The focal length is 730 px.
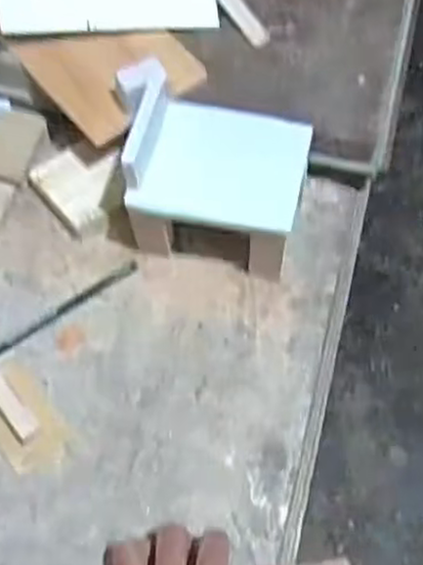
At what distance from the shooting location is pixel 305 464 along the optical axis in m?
0.511

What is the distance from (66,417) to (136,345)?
7.3 centimetres

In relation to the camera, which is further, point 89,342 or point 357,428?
point 357,428

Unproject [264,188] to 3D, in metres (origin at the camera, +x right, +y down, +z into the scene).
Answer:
(0.038, -0.065, 0.522)

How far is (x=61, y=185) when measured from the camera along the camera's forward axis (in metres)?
0.579

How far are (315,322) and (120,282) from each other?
151 mm

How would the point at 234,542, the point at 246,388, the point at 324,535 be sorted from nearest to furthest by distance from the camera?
1. the point at 234,542
2. the point at 246,388
3. the point at 324,535

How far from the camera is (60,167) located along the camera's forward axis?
1.915 ft

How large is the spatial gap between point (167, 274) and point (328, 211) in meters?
0.138

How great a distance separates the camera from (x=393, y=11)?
602 millimetres

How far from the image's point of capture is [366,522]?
124.4cm

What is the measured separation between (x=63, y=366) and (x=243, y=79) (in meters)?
0.257

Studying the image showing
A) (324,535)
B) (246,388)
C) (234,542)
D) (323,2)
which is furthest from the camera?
(324,535)

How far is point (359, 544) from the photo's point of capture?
122.8 centimetres

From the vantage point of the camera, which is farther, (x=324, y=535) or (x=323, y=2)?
(x=324, y=535)

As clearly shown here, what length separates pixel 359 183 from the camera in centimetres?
58.8

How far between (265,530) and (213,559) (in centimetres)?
6.1

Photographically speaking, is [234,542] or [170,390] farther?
[170,390]

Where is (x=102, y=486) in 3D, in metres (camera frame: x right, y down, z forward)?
(-0.075, 0.139, 0.489)

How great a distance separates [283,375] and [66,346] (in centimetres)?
16.0

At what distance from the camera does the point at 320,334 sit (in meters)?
0.538

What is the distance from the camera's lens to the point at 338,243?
1.882 feet

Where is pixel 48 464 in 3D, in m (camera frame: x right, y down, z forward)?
(-0.112, 0.126, 0.495)
